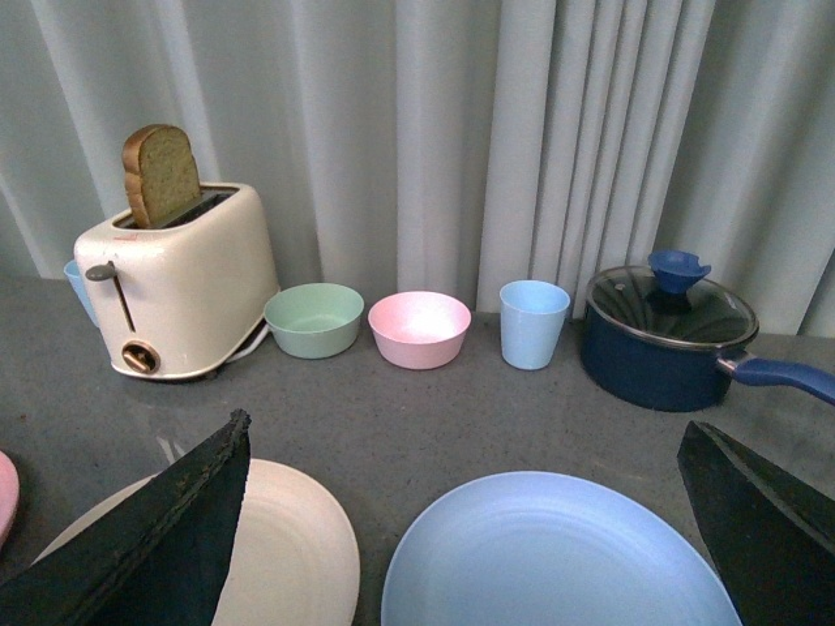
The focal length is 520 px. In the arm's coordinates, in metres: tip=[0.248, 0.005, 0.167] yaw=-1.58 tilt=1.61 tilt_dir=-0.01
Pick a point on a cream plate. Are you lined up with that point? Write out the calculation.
Cream plate: pixel (294, 567)
Where the gripper would land if it went straight down: below the image
Gap right in the image ≈ -0.103 m
Gap up in the image ≈ 0.160 m
Image right, in the arm's axes = (cos(yaw), sin(yaw)) = (cos(-1.58), sin(-1.58)) = (-0.009, -1.000)
Image up, in the arm's axes = (-sin(yaw), cos(yaw)) = (1.000, -0.009)
Move = gap right * image right + gap up * image up = -0.103 * (-0.009, -1.000) + 0.160 * (1.000, -0.009) = (0.161, 0.102) m
Target = tip + move = (0.248, 0.005) + (0.161, 0.102) = (0.409, 0.107) m
Length of the move = sqrt(0.161^2 + 0.102^2) = 0.191 m
Lined up (within 0.02 m)? 0.191 >= 0.02, so no
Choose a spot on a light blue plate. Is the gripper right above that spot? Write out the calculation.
Light blue plate: pixel (531, 548)
Where the gripper would land if it went straight down: below the image
Gap right in the image ≈ 0.067 m
Gap up in the image ≈ 0.184 m
Image right, in the arm's axes = (cos(yaw), sin(yaw)) = (cos(-1.58), sin(-1.58)) = (-0.009, -1.000)
Image up, in the arm's axes = (-sin(yaw), cos(yaw)) = (1.000, -0.009)
Move = gap right * image right + gap up * image up = 0.067 * (-0.009, -1.000) + 0.184 * (1.000, -0.009) = (0.183, -0.069) m
Target = tip + move = (0.248, 0.005) + (0.183, -0.069) = (0.431, -0.064) m
Length of the move = sqrt(0.183^2 + (-0.069)^2) = 0.196 m
Lined up (within 0.02 m)? 0.196 >= 0.02, so no
